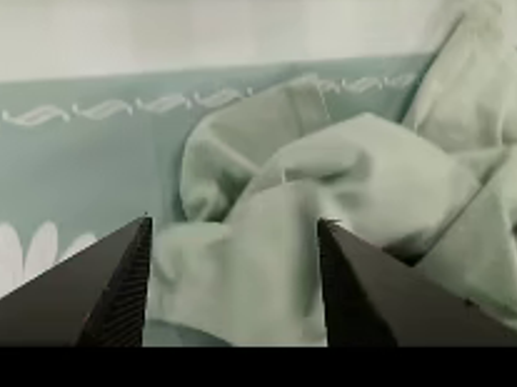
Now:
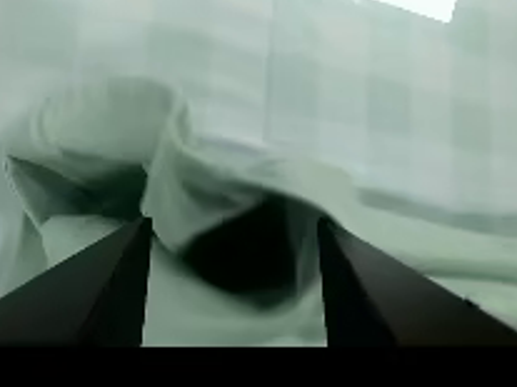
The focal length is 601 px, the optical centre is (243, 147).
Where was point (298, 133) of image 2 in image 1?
out of view
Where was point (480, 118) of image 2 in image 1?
out of view
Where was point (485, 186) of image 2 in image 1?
out of view
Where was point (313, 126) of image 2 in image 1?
out of view
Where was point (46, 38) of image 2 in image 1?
out of view
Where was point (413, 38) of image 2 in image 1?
out of view
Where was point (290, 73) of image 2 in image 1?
out of view
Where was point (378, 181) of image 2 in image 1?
out of view
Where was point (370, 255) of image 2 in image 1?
on the gripper
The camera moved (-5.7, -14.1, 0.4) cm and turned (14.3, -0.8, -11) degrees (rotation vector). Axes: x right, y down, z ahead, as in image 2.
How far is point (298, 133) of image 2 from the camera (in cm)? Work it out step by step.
Same point in image 1: out of view, so can't triangulate
Depth by eye ~ 37.3 cm
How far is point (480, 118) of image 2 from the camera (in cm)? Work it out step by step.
Same point in image 1: out of view, so can't triangulate
Depth by eye ~ 44.8 cm
